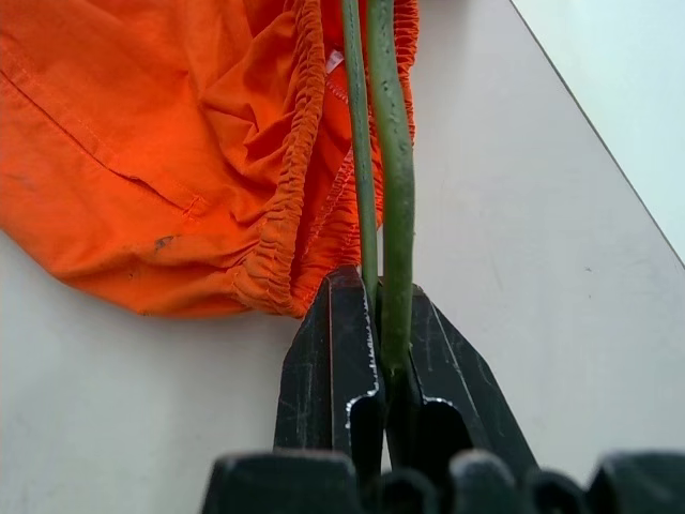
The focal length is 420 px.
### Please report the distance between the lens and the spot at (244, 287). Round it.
About 11 cm.

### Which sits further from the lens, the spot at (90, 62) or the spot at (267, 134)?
The spot at (90, 62).

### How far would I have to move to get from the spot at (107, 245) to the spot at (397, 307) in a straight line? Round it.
About 10 cm.

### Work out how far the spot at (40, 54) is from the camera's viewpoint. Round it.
About 15 cm.

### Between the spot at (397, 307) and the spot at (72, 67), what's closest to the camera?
The spot at (397, 307).

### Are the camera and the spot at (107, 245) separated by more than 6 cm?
Yes.

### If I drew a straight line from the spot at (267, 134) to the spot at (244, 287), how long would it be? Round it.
About 5 cm.

